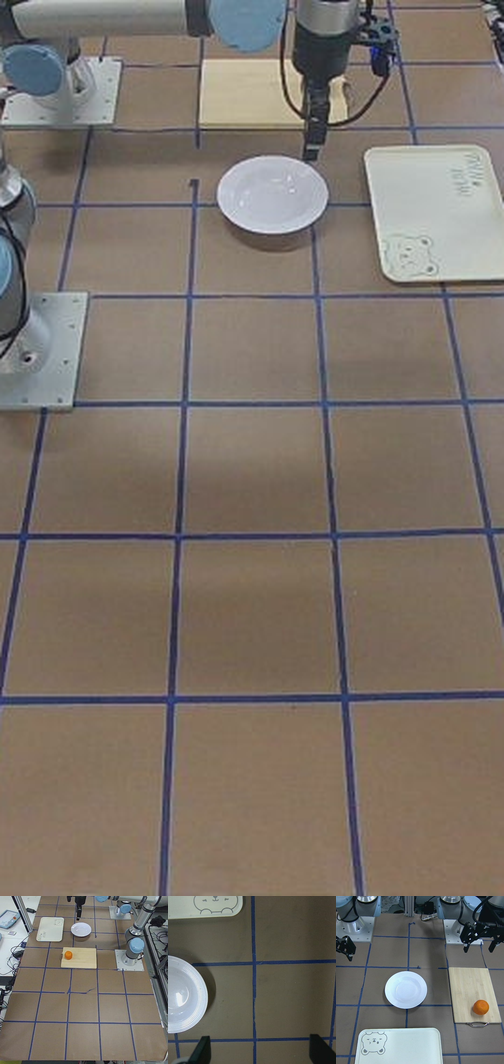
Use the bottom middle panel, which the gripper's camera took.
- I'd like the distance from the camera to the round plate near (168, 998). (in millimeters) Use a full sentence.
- From where the picture was taken, the round plate near (168, 998) is about 471 millimeters away.
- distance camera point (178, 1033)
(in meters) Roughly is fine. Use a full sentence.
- Point (178, 1033) sits 0.50 meters from the camera.
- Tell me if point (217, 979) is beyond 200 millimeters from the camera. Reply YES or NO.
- YES.
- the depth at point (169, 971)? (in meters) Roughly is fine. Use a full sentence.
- The distance from the camera to point (169, 971) is 0.44 meters.
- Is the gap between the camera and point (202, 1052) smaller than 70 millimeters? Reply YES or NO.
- NO.
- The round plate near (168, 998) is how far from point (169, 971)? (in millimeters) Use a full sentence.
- A straight line from point (169, 971) to the round plate near (168, 998) would be 83 millimeters long.
